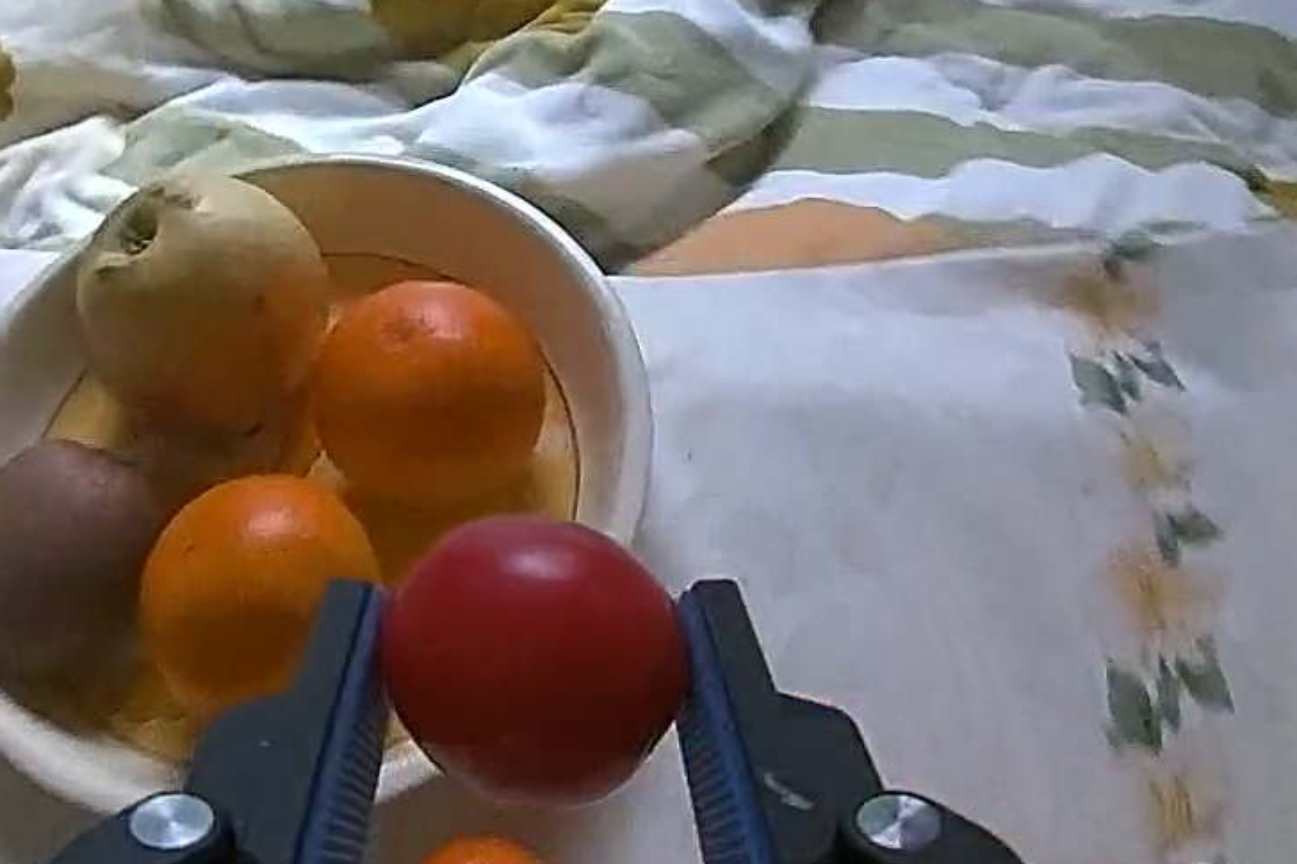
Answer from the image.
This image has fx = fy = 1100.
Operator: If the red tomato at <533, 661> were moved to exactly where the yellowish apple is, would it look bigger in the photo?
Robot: no
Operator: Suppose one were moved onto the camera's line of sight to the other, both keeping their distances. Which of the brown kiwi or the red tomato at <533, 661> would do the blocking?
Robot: the red tomato
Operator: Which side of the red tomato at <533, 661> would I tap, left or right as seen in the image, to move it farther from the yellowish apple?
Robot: left
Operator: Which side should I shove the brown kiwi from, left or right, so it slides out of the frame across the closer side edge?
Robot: right
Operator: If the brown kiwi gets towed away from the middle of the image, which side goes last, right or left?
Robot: right
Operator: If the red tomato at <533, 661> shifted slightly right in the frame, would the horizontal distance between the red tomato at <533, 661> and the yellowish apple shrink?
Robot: no
